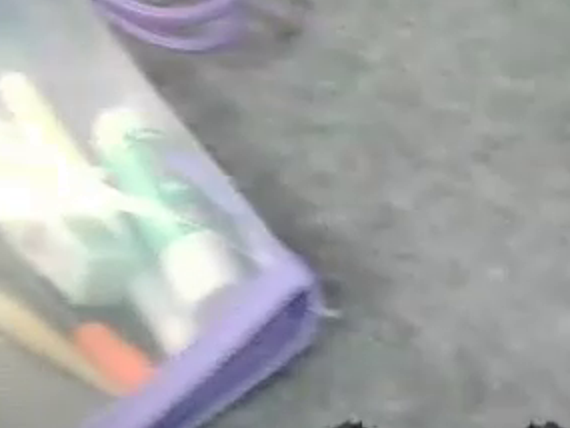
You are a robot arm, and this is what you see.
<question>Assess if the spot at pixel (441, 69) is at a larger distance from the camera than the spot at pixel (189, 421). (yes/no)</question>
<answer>Yes.</answer>
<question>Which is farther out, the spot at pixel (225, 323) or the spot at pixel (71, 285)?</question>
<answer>spot at pixel (71, 285)</answer>
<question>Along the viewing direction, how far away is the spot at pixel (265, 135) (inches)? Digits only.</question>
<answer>12</answer>
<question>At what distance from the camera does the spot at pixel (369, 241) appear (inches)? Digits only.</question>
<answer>11</answer>
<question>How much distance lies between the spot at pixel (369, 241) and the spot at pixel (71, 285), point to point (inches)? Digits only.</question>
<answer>4</answer>
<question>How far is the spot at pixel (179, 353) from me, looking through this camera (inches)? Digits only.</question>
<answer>9</answer>
